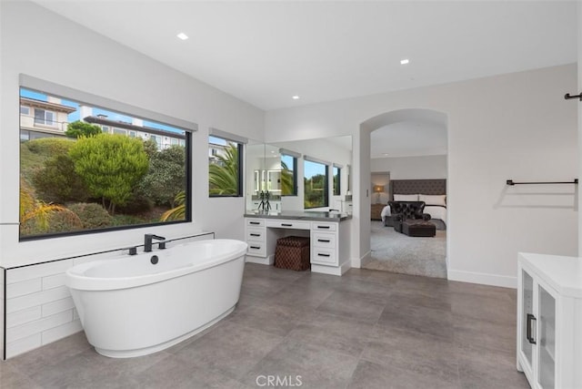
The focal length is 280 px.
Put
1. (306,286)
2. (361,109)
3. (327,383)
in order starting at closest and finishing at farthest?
(327,383)
(306,286)
(361,109)

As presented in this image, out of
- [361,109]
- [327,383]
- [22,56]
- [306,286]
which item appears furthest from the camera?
[361,109]

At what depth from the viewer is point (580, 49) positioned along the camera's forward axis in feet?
6.10

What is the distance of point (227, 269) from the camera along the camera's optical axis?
8.14ft

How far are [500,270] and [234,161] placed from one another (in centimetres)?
394

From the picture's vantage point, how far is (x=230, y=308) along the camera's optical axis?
8.47 ft

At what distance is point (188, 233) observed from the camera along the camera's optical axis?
3480mm

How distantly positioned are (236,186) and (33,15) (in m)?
2.91

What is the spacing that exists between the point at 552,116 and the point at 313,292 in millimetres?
3421

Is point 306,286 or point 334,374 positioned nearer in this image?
point 334,374

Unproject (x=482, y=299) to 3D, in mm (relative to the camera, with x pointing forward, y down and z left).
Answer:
(2973, 1122, -2053)

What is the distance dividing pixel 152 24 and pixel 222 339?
269 centimetres

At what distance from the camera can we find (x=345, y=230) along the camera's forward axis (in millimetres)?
4051

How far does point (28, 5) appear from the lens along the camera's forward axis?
2.12 meters

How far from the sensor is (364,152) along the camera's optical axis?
14.5ft

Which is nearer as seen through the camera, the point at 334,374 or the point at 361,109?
the point at 334,374

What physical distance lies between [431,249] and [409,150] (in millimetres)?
4755

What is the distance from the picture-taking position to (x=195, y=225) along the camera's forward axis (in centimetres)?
362

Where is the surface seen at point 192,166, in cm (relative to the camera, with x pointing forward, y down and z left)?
(354, -36, 126)

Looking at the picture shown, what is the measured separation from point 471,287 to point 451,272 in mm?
311

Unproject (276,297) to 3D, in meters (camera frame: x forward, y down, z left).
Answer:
(3.02, 1.12, 0.15)

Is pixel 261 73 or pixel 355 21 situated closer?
pixel 355 21

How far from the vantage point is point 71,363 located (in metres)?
1.83
